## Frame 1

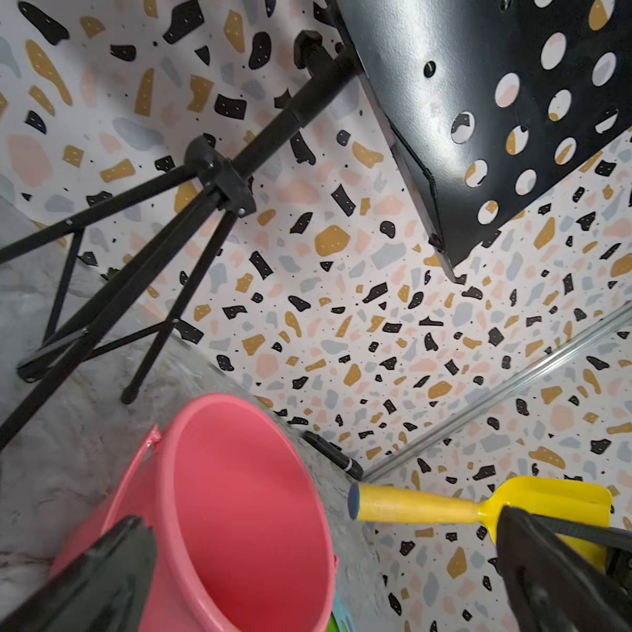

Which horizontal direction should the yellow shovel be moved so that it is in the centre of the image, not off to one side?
Left.
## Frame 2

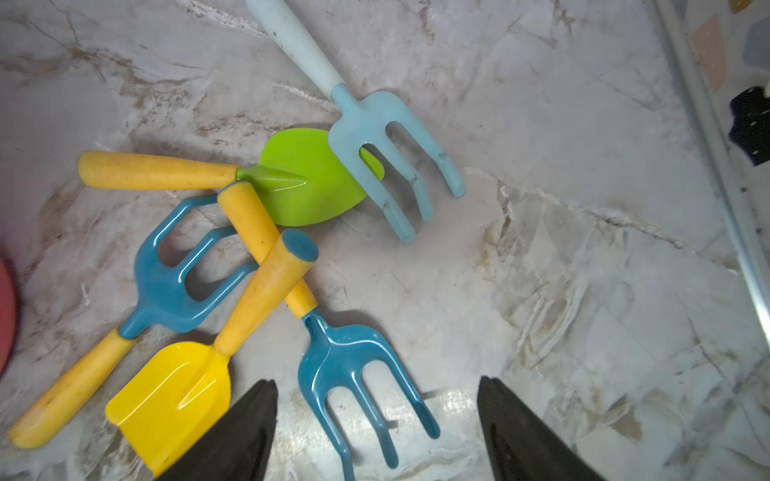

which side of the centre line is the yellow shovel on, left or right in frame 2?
Left.
